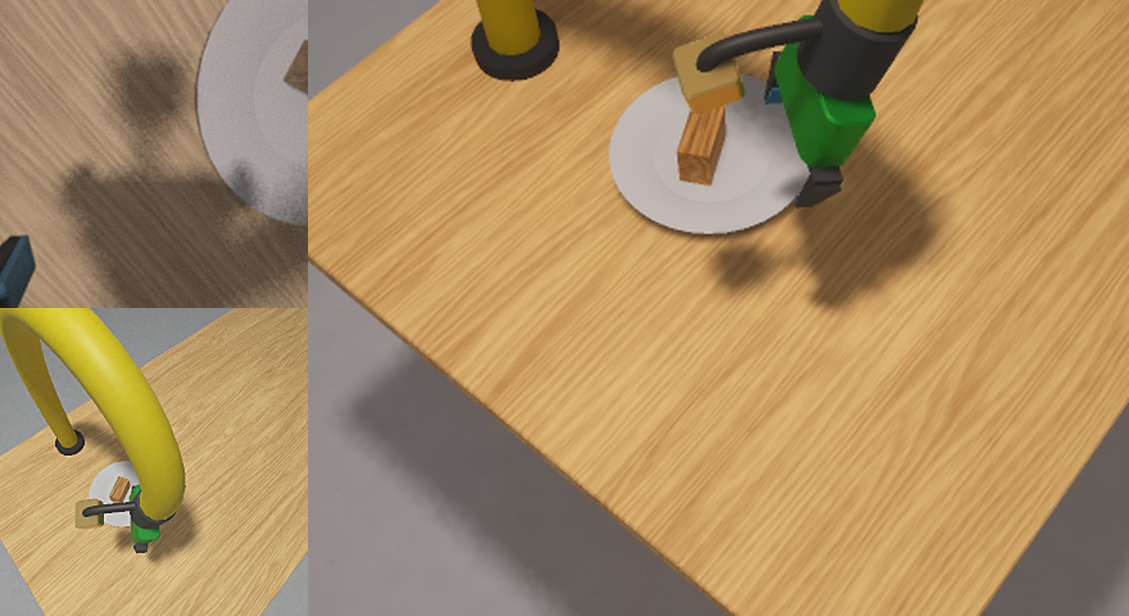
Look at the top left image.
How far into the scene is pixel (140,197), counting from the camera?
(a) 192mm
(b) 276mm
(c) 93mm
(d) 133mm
(b) 276mm
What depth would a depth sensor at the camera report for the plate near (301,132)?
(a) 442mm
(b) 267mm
(b) 267mm
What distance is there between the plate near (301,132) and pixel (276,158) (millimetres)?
26mm.
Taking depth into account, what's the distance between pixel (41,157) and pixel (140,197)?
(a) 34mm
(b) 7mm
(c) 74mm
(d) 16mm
(c) 74mm
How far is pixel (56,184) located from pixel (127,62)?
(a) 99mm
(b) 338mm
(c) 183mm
(a) 99mm
